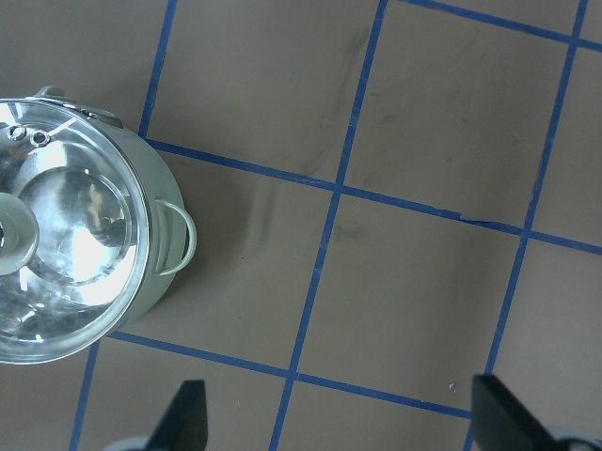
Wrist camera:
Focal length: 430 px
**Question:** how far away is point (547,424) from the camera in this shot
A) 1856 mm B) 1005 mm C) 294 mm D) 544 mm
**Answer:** D) 544 mm

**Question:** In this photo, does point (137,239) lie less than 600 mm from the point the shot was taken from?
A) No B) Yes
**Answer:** B) Yes

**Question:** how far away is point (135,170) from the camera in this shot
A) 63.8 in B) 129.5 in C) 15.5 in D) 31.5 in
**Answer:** C) 15.5 in

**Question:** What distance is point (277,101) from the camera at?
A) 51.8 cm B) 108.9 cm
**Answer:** A) 51.8 cm

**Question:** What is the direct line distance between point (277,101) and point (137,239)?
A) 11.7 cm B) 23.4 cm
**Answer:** B) 23.4 cm

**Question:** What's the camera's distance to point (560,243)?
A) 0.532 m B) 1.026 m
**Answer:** A) 0.532 m

